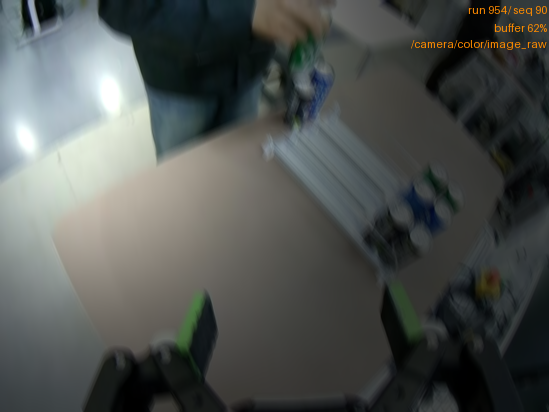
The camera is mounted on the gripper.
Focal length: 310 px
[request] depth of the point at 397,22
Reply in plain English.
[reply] 127.1 cm, roughly.
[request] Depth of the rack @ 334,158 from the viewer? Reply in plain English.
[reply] The camera is 70.4 cm from the rack @ 334,158.
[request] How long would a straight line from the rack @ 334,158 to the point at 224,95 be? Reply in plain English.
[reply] Roughly 29.6 cm.
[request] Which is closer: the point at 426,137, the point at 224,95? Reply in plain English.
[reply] The point at 224,95.
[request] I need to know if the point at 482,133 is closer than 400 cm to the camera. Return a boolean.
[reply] true
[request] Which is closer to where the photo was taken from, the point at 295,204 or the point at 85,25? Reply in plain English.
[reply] The nearer one is the point at 295,204.
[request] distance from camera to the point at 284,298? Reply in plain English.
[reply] Looks like 53.9 cm.
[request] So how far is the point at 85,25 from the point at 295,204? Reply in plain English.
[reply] Approximately 278.0 cm.
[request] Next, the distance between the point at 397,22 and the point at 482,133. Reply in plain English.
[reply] About 188.8 cm.
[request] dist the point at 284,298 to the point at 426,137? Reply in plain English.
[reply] Estimated: 65.5 cm.
